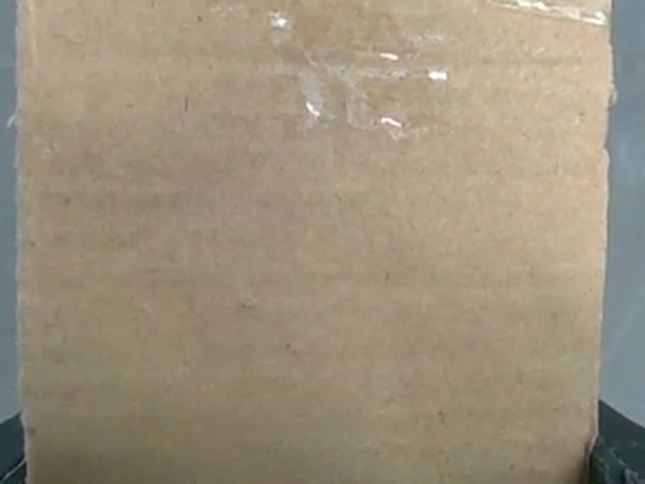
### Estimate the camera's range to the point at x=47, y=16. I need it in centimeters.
That's 8.4 centimeters.

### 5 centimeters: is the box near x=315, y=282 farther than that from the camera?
Yes.

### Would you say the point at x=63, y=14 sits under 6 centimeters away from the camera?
No.

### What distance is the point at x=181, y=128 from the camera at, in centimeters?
Roughly 8.4 centimeters from the viewpoint.

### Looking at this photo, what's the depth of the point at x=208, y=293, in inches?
Approximately 3.4 inches.

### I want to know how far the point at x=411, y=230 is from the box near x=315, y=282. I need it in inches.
0.4 inches

